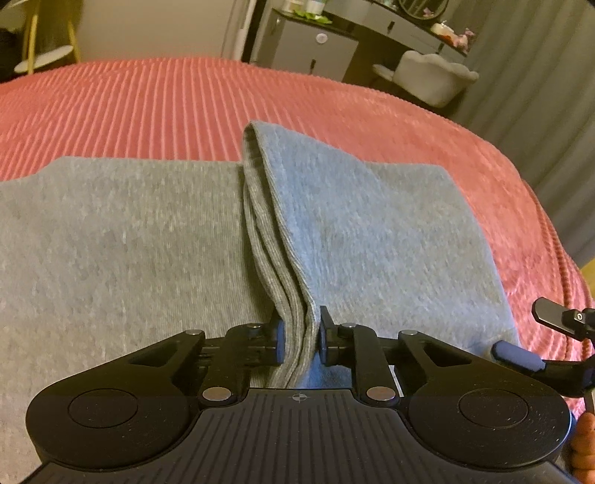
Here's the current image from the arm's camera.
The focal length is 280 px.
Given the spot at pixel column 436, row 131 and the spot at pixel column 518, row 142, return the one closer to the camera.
The spot at pixel column 436, row 131.
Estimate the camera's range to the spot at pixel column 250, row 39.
1.27 meters.
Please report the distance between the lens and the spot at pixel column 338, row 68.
1.35 meters.
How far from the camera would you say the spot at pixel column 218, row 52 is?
1.48 meters.
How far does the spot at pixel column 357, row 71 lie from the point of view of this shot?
1.43 meters.
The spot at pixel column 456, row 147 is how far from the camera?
0.54 meters.
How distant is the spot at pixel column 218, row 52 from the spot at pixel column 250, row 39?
0.35 meters.
